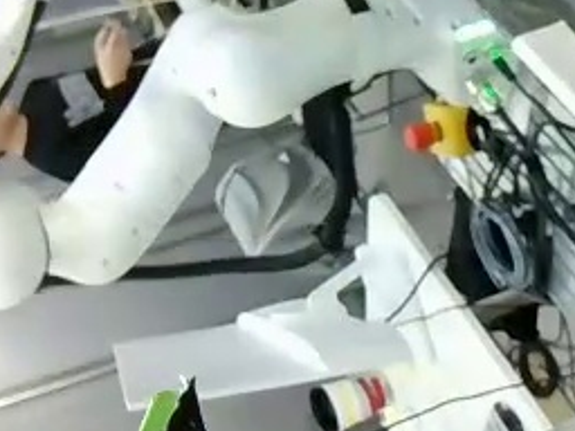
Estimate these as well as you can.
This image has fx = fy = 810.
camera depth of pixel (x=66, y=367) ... 135.5 in.
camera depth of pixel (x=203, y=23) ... 33.3 in.
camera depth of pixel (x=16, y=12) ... 31.7 in.
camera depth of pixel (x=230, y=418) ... 132.3 in.
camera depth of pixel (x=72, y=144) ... 91.2 in.
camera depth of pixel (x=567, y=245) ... 38.3 in.
